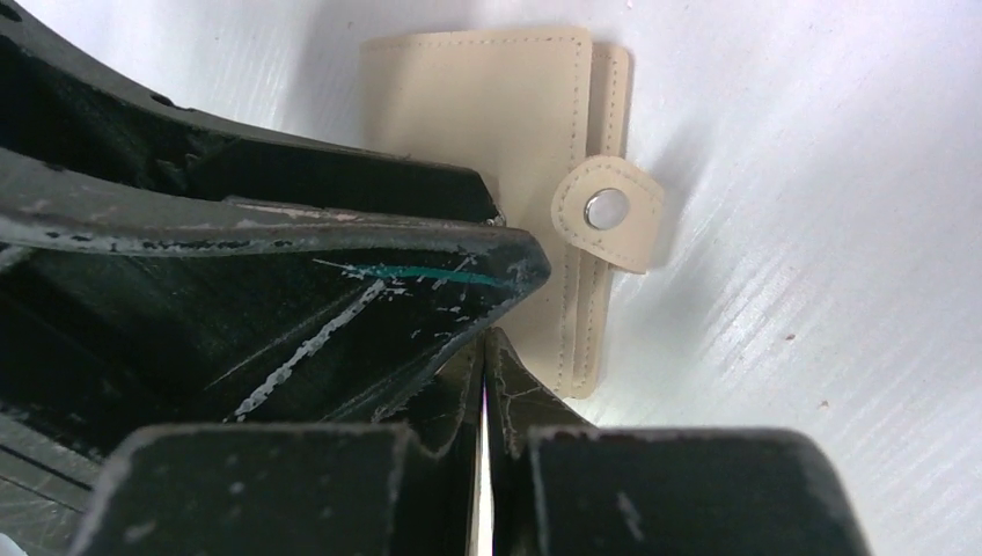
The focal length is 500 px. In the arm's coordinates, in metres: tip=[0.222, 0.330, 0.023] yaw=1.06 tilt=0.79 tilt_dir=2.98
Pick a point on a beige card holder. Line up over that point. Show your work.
Beige card holder: at (499, 103)
Spot straight below the gripper: (498, 324)
Offset right in the picture ~ 0.003 m
Offset up in the picture ~ 0.068 m
Picture right, in the arm's axes = (cos(yaw), sin(yaw)) = (cos(1.06), sin(1.06)) = (0.489, 0.872)
Picture up, in the arm's axes = (-sin(yaw), cos(yaw)) = (-0.872, 0.489)
Move = offset right * picture right + offset up * picture up = 0.003 * (0.489, 0.872) + 0.068 * (-0.872, 0.489) = (-0.058, 0.036) m
Goal = tip + move = (0.222, 0.330) + (-0.058, 0.036) = (0.164, 0.366) m
Length of the move = sqrt((-0.058)**2 + 0.036**2) = 0.068 m
Lined up to begin with (within 0.02 m)? 0.068 >= 0.02, so no
